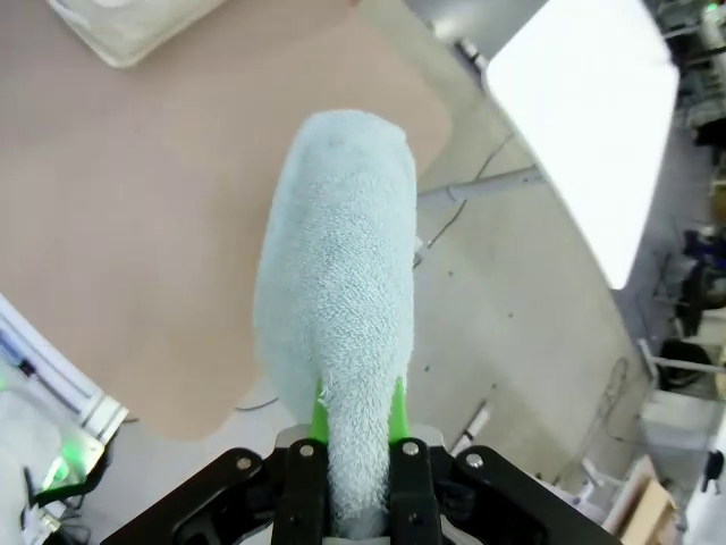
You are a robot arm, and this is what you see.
the depth at the teal towel at [335, 295]? Use mm. Use a full sentence.
Answer: From where the picture was taken, the teal towel at [335, 295] is about 143 mm away.
Estimate how far from the lens pixel [117, 296] is. Use mm. Use a full sentence.
Answer: From the lens, pixel [117, 296] is about 394 mm away.
Pixel [93, 317] and pixel [683, 225]: which one is nearer to the camera? Use a full sentence.
Answer: In the depth comparison of pixel [93, 317] and pixel [683, 225], the closer one is pixel [93, 317].
Compared to pixel [20, 250], how much farther from the lens is pixel [673, 175]? Use mm. Use a full sentence.
Answer: Behind pixel [20, 250], at a greater camera distance, sits pixel [673, 175], by 2592 mm.
Distance between pixel [93, 317] and the teal towel at [335, 295] please
Use mm. Use a full sentence.
Answer: distance from pixel [93, 317] to the teal towel at [335, 295] is roughly 374 mm
